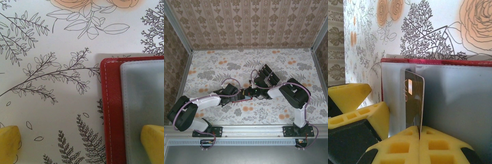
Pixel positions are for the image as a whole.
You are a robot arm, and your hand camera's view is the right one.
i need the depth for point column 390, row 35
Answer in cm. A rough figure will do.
16cm
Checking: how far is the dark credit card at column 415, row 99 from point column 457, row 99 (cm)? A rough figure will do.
4cm
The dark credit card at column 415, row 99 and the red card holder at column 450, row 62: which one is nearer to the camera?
The red card holder
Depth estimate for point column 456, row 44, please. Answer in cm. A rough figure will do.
8cm
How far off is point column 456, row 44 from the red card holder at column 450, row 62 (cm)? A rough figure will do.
1cm
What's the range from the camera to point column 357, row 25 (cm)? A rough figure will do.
29cm
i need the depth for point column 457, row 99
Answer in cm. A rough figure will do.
8cm
